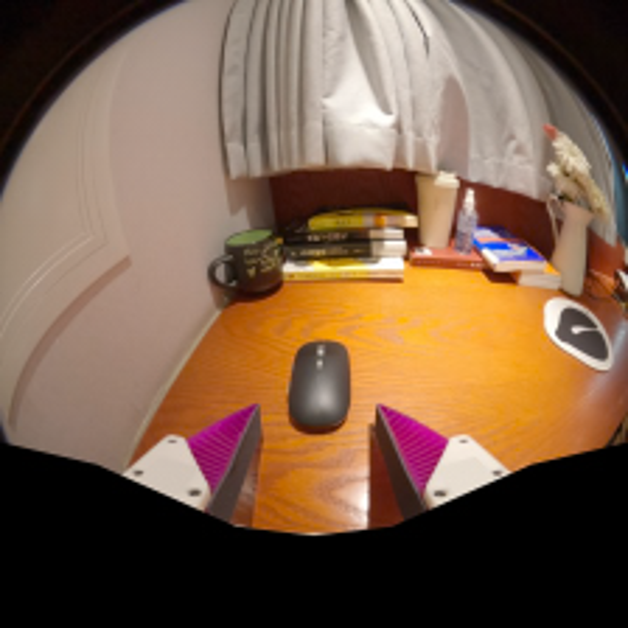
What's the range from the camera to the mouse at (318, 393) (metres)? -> 0.208 meters.
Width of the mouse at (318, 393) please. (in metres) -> 0.055 meters.
